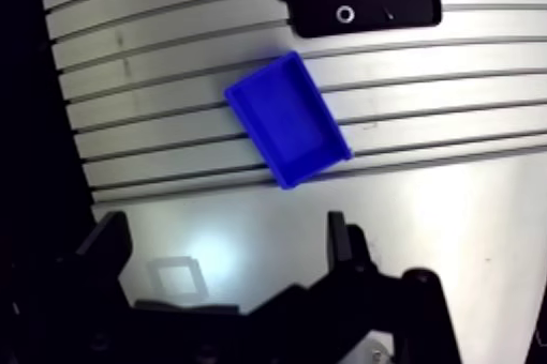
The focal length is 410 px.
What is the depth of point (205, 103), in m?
0.569
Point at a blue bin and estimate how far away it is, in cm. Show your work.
Position in the image: (275, 99)
Edges: (259, 71), (315, 172)
Apparent size = sqrt((315 - 259)**2 + (172 - 71)**2) = 115 px
True size ~ 16.0 cm
Depth = focal length * true size / apparent size = 410 * 16.0 / 115 = 57.0 cm
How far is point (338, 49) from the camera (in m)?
0.543
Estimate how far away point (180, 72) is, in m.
0.551
